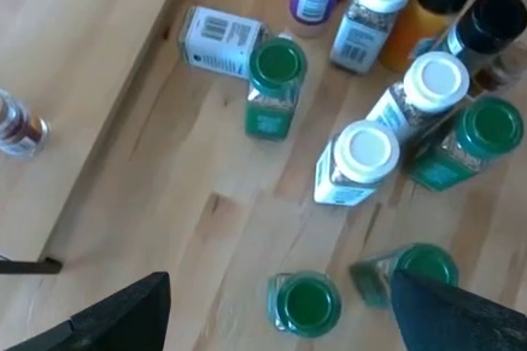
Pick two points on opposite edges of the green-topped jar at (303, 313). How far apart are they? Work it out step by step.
Actual size ≈ 4.3 cm
Edge pixels: (303, 271), (303, 337)
Size in pixels = 337 - 271 = 66 px
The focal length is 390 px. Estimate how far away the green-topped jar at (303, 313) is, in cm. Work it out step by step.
Depth = focal length · actual size / size in pixels = 390 · 4.3 / 66 = 25.4 cm
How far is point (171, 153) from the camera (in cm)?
39.6
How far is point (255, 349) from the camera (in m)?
0.36
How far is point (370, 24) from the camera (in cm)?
33.3
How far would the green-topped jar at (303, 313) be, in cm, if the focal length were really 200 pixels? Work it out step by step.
Depth = focal length · actual size / size in pixels = 200 · 4.3 / 66 = 13.0 cm
